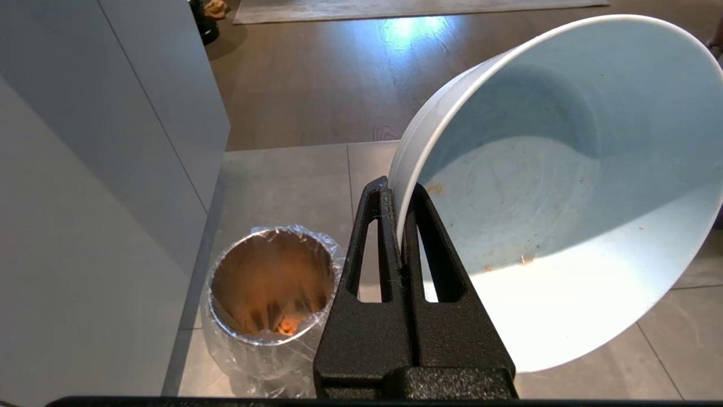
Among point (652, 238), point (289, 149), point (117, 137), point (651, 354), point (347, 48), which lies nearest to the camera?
point (652, 238)

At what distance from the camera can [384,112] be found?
133.3 centimetres

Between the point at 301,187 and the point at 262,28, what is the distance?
1117 millimetres

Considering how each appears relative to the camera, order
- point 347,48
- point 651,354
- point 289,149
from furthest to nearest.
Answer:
point 347,48
point 289,149
point 651,354

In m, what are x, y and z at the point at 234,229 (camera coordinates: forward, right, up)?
(0.989, -0.331, -0.055)

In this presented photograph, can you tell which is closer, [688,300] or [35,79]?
[35,79]

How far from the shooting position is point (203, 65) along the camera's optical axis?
2.991ft

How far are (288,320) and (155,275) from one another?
26.4 cm

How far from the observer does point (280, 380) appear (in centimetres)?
52.9

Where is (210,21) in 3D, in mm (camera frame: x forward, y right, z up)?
(1724, -688, 875)

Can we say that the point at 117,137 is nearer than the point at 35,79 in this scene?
No

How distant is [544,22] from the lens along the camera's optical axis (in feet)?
6.014

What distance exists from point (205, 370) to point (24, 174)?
1.696 feet

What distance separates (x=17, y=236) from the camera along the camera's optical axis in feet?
1.253

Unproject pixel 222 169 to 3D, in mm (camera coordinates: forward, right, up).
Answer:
(1145, -419, 123)

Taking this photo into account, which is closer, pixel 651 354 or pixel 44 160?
pixel 44 160

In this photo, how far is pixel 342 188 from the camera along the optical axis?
3.559ft

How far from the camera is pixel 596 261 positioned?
0.211 m

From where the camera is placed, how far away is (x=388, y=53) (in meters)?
1.622

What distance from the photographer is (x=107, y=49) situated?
542 mm

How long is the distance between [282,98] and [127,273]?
98.6 centimetres

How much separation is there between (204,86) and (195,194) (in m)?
0.290

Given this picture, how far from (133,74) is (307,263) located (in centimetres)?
42.2
